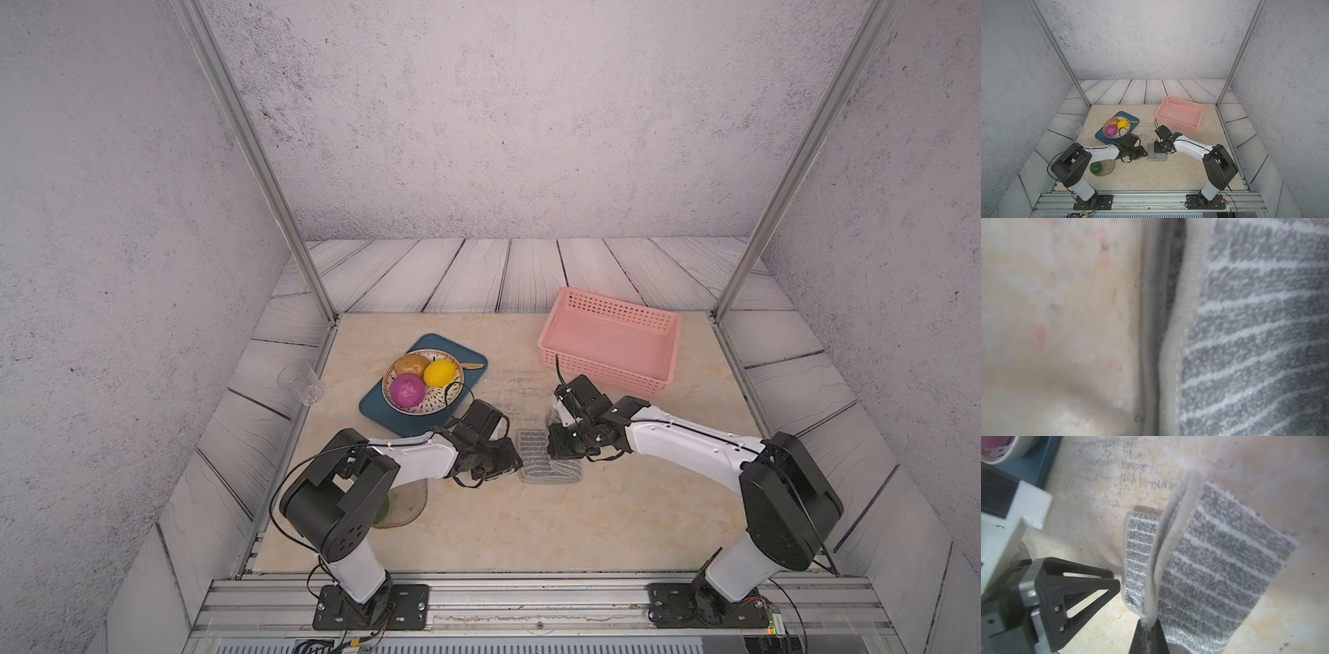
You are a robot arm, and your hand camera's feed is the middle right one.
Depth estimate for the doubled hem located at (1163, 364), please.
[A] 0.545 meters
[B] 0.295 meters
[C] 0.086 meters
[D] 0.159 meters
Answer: C
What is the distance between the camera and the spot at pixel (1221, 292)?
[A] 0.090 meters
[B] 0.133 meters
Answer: A
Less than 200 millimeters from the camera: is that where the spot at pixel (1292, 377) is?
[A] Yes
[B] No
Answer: A
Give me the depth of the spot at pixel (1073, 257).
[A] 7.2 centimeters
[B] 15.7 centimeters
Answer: A
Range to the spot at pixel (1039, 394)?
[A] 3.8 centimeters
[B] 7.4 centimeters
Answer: B
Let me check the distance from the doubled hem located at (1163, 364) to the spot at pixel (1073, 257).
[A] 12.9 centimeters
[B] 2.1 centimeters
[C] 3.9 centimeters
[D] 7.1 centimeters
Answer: C
